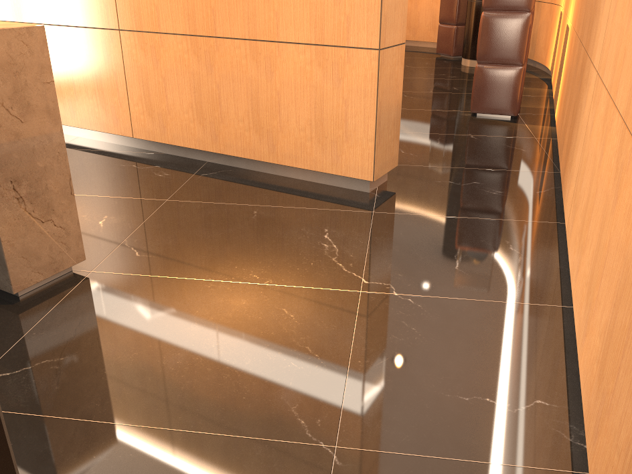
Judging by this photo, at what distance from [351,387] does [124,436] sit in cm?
78

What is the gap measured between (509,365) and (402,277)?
0.77 metres

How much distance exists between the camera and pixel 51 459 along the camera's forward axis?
1.83 m

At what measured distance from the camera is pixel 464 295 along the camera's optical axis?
2742 mm

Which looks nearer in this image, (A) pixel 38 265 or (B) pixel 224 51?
(A) pixel 38 265

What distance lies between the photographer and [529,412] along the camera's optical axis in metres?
2.02

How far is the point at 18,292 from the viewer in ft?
8.92

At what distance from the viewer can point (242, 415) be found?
201 cm

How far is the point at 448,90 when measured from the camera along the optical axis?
7.36 meters

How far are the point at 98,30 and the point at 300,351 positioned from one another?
3461 millimetres

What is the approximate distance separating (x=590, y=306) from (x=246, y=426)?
124cm

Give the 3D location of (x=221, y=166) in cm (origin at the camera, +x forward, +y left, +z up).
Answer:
(451, 71, 53)

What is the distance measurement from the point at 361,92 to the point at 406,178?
0.83 meters

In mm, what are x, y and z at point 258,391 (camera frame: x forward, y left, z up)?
(2121, 204, -551)

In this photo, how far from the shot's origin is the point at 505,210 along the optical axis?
371cm

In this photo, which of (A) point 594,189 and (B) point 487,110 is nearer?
(A) point 594,189

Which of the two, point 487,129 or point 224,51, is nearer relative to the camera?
point 224,51

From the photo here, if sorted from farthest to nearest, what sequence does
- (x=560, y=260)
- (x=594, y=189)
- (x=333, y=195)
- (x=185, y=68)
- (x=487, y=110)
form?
(x=487, y=110) → (x=185, y=68) → (x=333, y=195) → (x=560, y=260) → (x=594, y=189)

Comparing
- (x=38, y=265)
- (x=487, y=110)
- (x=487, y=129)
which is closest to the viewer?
(x=38, y=265)

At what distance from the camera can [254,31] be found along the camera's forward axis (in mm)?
3924

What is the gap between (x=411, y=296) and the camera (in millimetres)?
2734

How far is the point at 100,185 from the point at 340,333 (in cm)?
241

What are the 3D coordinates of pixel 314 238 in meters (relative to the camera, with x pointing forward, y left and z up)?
(3.32, 0.01, -0.01)
